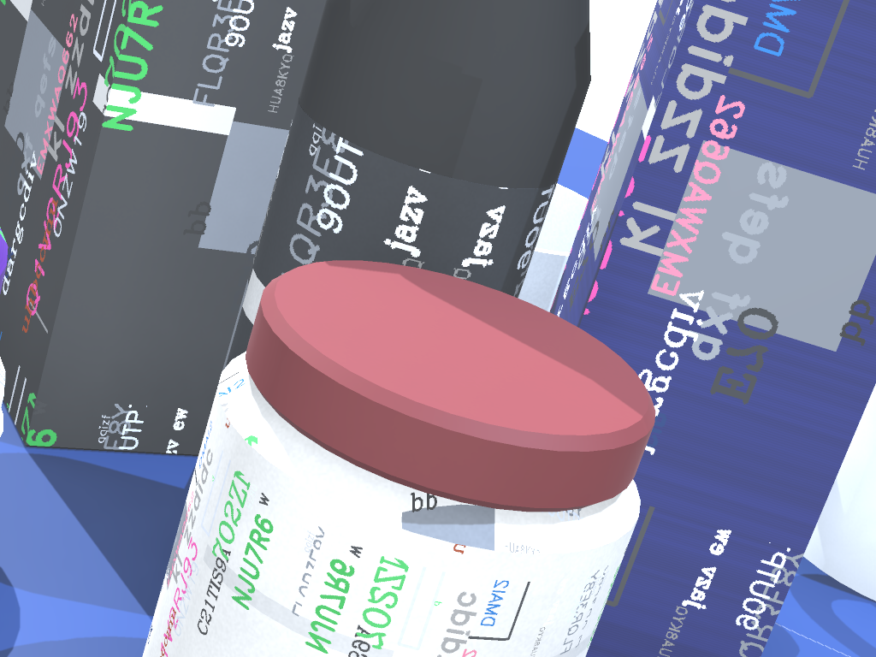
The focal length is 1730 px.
Q: How far away does point x=269, y=383 sit from the point where this was shot?
A: I'd say 11.8 inches.
Q: Say how far the jar near x=405, y=477 is from point x=112, y=316.
A: Roughly 6.8 inches in a straight line.
Q: what depth is the jar near x=405, y=477 at
A: 11.3 inches from the camera.
Q: Would point x=565, y=169 be farther from the viewpoint than point x=328, y=216?
A: yes
Q: I'd like the distance from the camera to point x=112, y=316.
A: Somewhere near 17.2 inches.
Q: From the camera, how far is point x=212, y=232?
A: Somewhere near 17.3 inches.
Q: Please give distance of point x=593, y=497 from point x=588, y=406.
A: Straight line: 0.7 inches.
Q: Report the depth value at point x=588, y=406.
A: The camera is 12.0 inches from point x=588, y=406.
